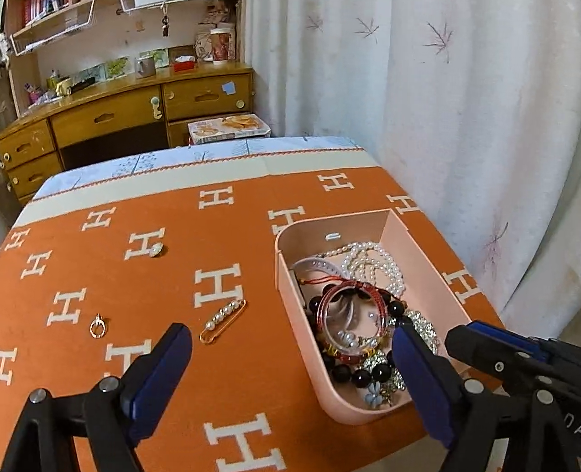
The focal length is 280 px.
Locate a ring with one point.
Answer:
(97, 327)

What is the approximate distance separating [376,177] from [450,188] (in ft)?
0.418

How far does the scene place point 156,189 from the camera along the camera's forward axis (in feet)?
1.240

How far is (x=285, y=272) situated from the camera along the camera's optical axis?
212 millimetres

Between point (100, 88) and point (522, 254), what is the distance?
1.417 m

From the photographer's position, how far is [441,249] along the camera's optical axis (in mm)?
312

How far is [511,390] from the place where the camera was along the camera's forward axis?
0.083 metres

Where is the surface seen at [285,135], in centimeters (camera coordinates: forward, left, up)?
(82.7, 1.5, 31.1)

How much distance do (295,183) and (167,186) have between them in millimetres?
189

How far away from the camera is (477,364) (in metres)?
0.111

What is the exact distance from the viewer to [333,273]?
26.1cm

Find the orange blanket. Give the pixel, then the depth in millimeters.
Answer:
[245,400], 178 millimeters

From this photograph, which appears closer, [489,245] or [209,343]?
[209,343]

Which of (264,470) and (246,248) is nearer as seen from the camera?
(264,470)

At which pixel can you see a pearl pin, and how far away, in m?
(223, 321), 0.228 m

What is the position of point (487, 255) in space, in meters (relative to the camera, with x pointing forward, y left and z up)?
(0.269, -0.231, -0.019)

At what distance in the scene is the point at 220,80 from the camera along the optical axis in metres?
0.915

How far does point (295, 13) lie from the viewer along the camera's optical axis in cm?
56.7

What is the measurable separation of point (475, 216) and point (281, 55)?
2.374ft

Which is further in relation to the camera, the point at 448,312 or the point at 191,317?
the point at 191,317
